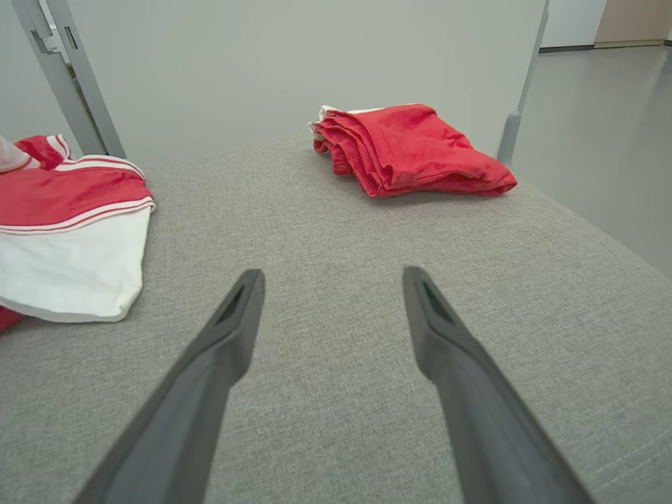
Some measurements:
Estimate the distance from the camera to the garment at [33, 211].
26.3 centimetres.
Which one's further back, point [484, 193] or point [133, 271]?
Point [484, 193].
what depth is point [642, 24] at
337.8 centimetres.
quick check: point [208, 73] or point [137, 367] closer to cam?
Point [137, 367].
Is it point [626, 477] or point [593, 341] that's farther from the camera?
Point [593, 341].
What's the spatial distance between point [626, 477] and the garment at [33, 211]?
41.9 centimetres.
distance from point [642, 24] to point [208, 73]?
467.4 centimetres.
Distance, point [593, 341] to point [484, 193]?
16.2 centimetres.
